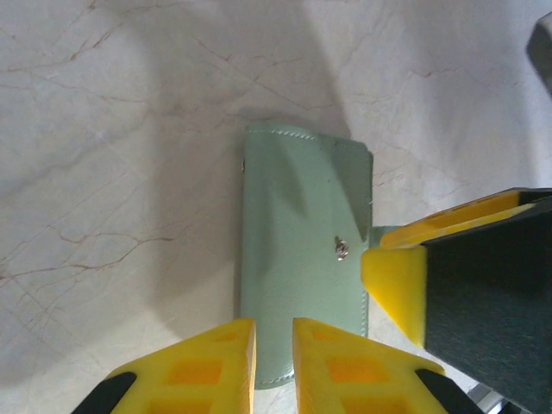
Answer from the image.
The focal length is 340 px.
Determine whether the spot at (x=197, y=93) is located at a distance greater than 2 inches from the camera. yep
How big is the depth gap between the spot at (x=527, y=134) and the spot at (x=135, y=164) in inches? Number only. 7.9
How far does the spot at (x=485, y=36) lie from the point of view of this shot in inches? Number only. 10.5
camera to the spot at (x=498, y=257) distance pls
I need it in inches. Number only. 3.7
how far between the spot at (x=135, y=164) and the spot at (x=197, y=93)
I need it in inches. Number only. 1.5
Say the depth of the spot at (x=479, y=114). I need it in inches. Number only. 10.4
